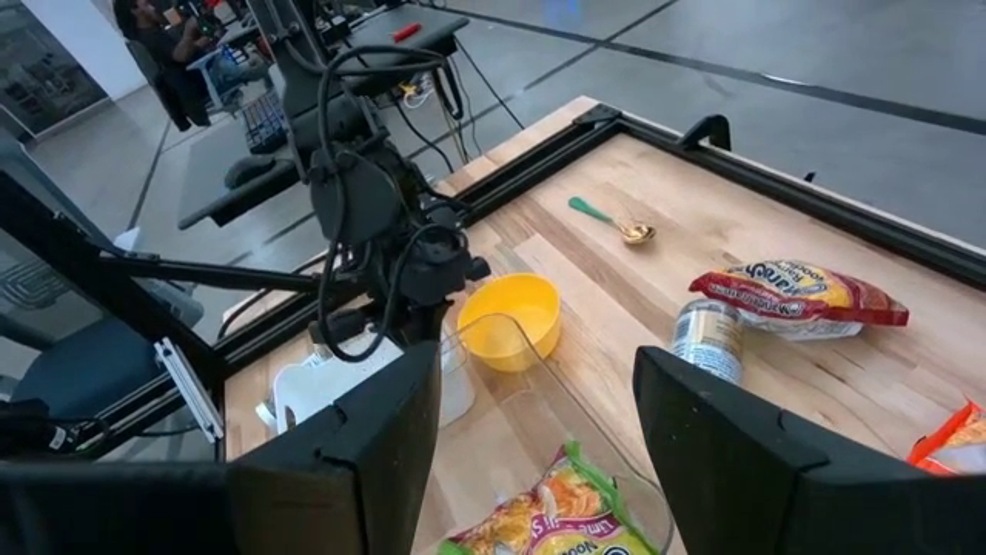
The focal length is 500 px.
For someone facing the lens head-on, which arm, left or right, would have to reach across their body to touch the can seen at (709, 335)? right
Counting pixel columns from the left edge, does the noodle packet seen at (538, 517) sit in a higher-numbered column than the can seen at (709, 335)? no
